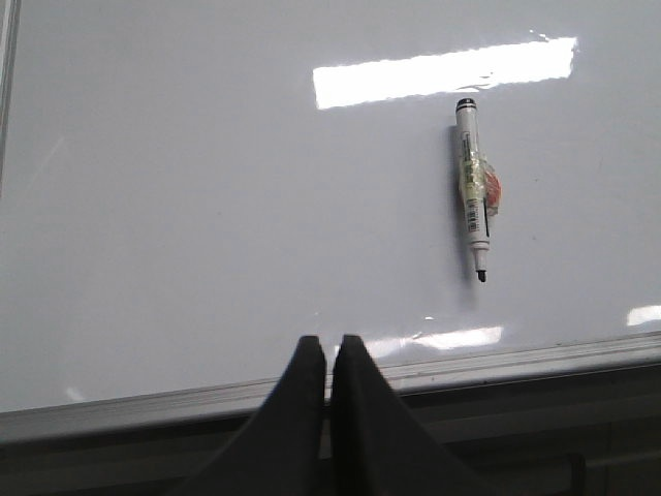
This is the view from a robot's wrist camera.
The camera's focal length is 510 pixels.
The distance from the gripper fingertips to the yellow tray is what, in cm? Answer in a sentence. The camera can't see the yellow tray from here.
tcp to the marker along the approach axis, how far
Measure in cm. Tell me briefly. Looks like 24.0 cm.
